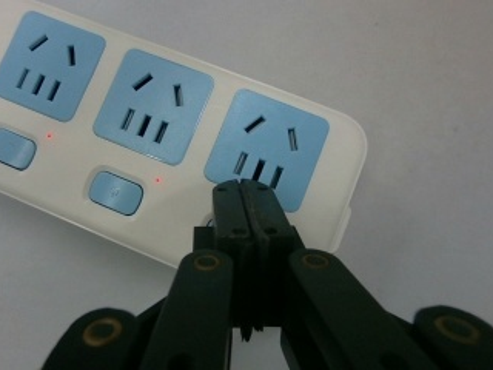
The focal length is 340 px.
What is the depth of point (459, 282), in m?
0.136
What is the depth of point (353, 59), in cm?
14.8
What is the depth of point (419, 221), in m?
0.139
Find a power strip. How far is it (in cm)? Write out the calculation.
Pixel: (116, 131)
Edges: (94, 230), (161, 46)
Apparent span = √((161 − 94)² + (230 − 46)²) = 196 px
Physical span ≈ 6.9 cm
Depth = focal length × physical span ÷ apparent span = 340 × 6.9 ÷ 196 = 12.0 cm
